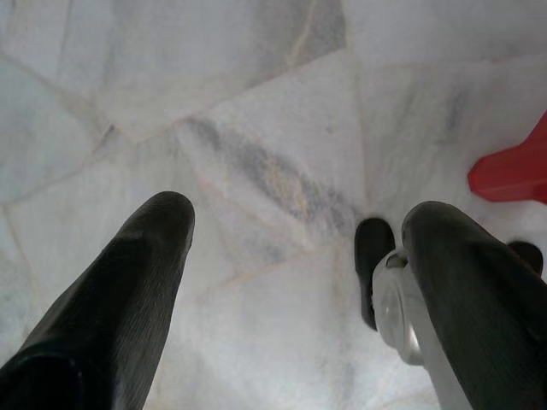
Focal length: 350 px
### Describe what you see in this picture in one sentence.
Two dark gripper fingers reach over a pale, grey-veined stone floor, with a shiny whitish object with dark parts partly hidden behind the right finger and a red object at the right edge.

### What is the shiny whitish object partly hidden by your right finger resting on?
The stone floor

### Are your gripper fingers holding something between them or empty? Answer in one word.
Empty

### How far does the camera sit from pixel [146, 170]?
66.2 cm

